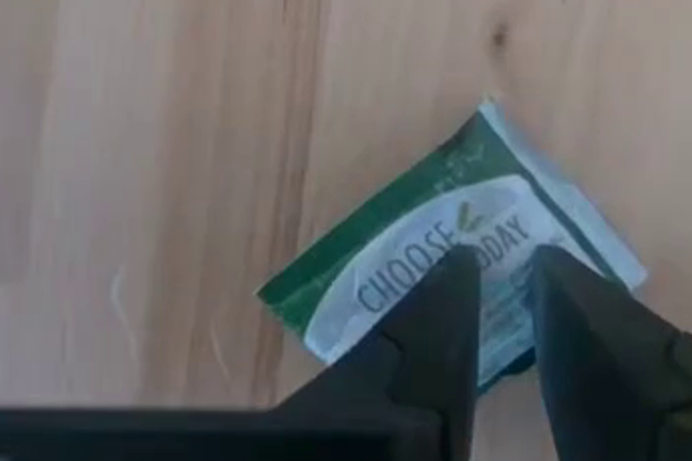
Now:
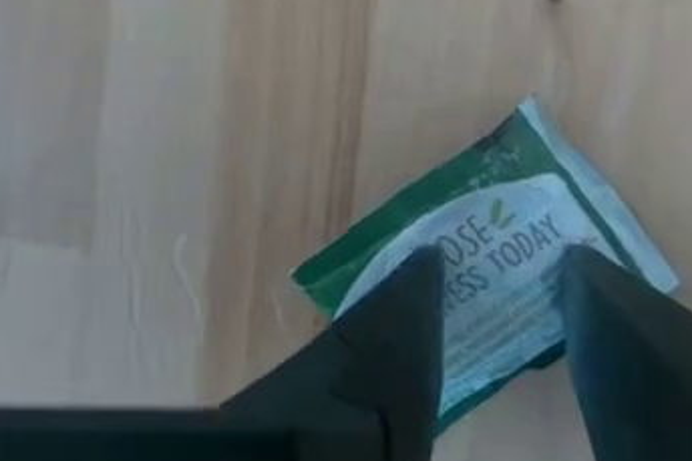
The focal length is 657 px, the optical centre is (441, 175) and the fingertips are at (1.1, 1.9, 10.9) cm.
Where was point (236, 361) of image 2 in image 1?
[173, 397]
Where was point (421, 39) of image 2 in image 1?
[371, 68]
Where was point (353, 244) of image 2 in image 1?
[318, 259]
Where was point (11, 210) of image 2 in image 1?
out of view
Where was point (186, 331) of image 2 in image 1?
[120, 368]
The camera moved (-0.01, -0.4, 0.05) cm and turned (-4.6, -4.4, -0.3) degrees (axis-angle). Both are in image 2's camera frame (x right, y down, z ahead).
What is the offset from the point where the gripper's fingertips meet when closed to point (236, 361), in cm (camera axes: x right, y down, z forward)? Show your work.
In image 1: (173, 397)
Lens distortion: small
Corrected for the turn = (173, 397) rotated by (4.6, 4.4, 0.3) degrees = (235, 333)
Shift in y = 333 - 361 = -28 px
Pixels from centre = 333 - 175 = 158 px
Depth = (focal length * move down - pixels from centre * move ahead) / shift = (657 * (-0.4) - 158 * 0.05) / (-28) = (-262.8 - 7.9) / (-28) = -270.7 / (-28) = 9.7 cm
Right of the camera = (x - centre x) * depth / focal length = (236 - 441) * 9.7 / 657 = -3.0 cm
Down from the camera = (y - centre y) * depth / focal length = (361 - 175) * 9.7 / 657 = 2.7 cm
Offset = (right, down, depth) - fingertips = (-3.0, 2.7, 9.7) - (1.1, 1.9, 10.9) = (-4.1, 0.8, -1.2) cm
Between the fingers? maybe
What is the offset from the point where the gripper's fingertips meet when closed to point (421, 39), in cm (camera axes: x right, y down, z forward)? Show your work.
In image 1: (371, 68)
Lens distortion: small
Corrected for the turn = (371, 68) rotated by (4.6, 4.4, 0.3) degrees = (422, 13)
Shift in y = 13 - 39 = -26 px
Pixels from centre = 13 - 175 = -162 px
Depth = (focal length * move down - pixels from centre * move ahead) / shift = (657 * (-0.4) - (-162) * 0.05) / (-26) = (-262.8 - (-8.1)) / (-26) = -254.7 / (-26) = 9.8 cm
Right of the camera = (x - centre x) * depth / focal length = (421 - 441) * 9.8 / 657 = -0.3 cm
Down from the camera = (y - centre y) * depth / focal length = (39 - 175) * 9.8 / 657 = -2.0 cm
Offset = (right, down, depth) - fingertips = (-0.3, -2.0, 9.8) - (1.1, 1.9, 10.9) = (-1.4, -3.9, -1.1) cm
Between the fingers? no
